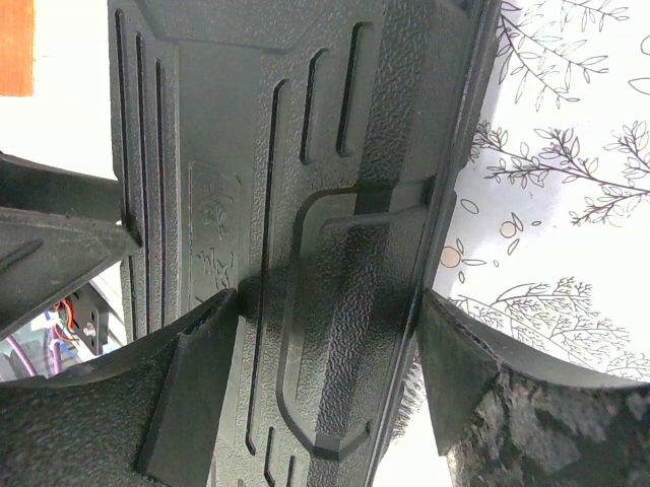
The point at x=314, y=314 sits 12 centimeters from the camera.
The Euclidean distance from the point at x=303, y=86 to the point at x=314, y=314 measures 7 centimeters.
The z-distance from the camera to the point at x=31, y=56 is 34 centimeters.
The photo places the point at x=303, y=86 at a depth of 11 centimeters.
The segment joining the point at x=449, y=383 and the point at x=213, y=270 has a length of 9 centimeters.
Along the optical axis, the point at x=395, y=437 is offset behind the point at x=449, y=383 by 10 centimeters.
